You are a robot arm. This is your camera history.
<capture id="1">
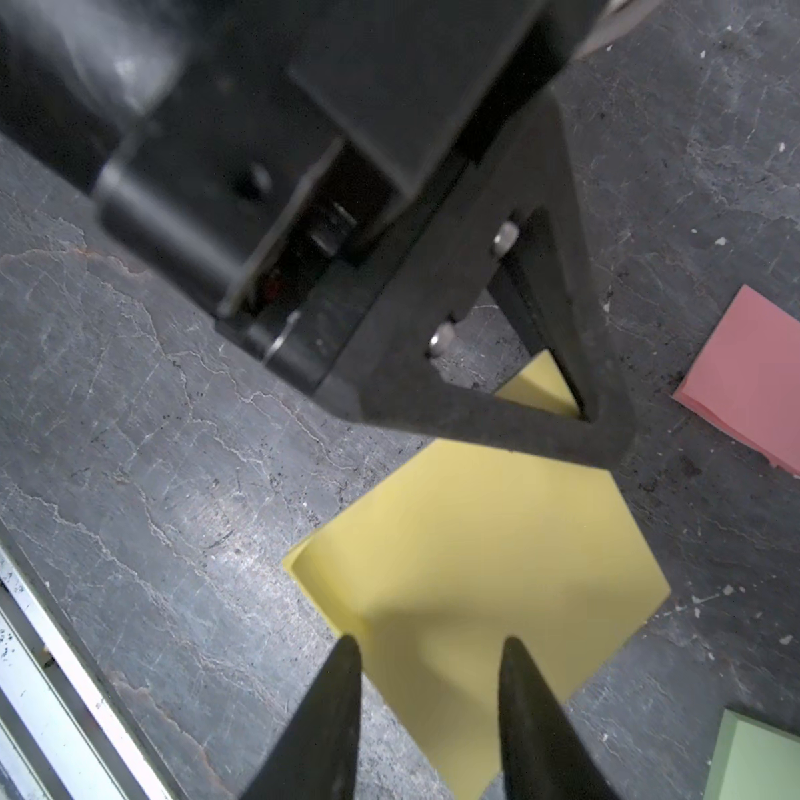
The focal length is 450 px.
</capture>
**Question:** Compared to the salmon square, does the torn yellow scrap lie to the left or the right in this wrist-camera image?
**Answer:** Left.

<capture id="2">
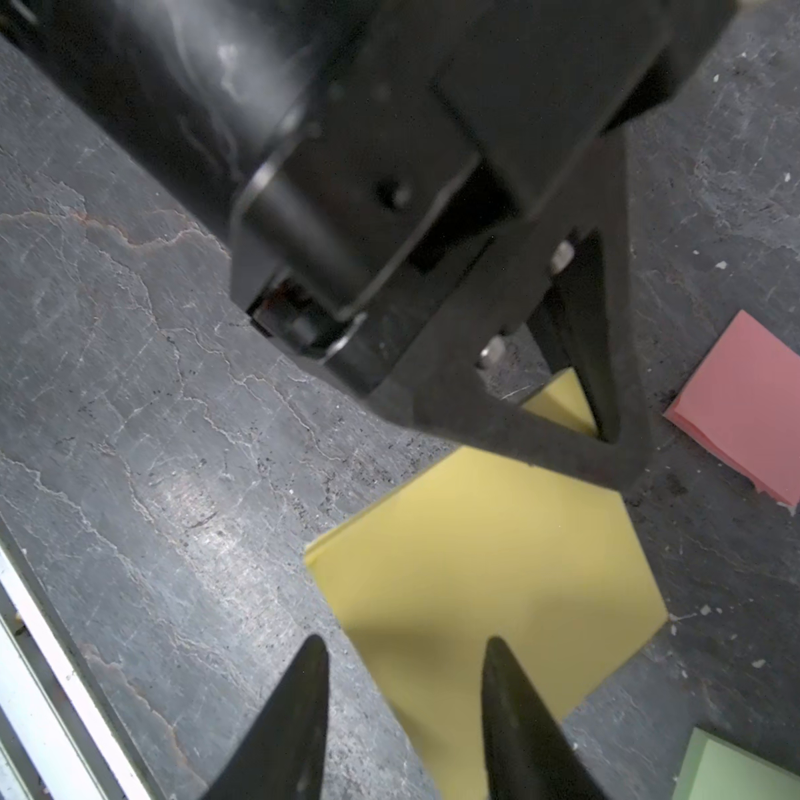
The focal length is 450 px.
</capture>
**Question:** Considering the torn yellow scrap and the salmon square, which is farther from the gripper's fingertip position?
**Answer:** The salmon square.

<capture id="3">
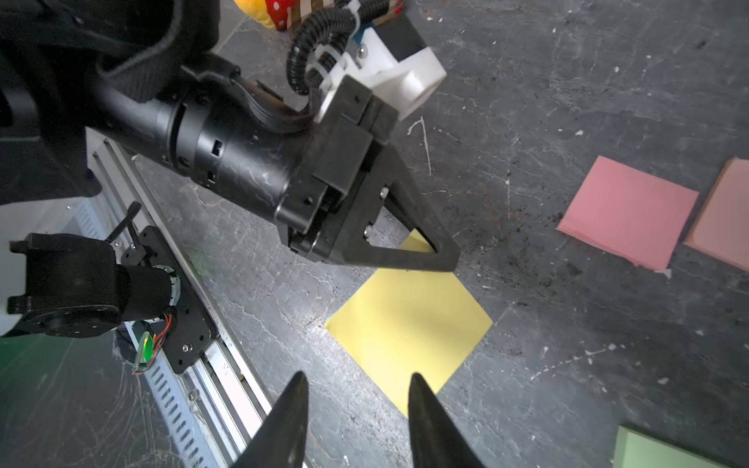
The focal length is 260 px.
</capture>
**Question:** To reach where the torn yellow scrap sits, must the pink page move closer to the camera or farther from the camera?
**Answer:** Closer.

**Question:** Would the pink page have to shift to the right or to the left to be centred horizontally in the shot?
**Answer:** Left.

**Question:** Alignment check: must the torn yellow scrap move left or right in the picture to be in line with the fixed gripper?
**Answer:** Left.

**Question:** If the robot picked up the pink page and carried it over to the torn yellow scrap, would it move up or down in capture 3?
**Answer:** Down.

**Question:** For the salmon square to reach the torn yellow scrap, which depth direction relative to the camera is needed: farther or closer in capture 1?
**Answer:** Closer.

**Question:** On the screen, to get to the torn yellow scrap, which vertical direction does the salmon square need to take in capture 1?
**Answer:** Down.

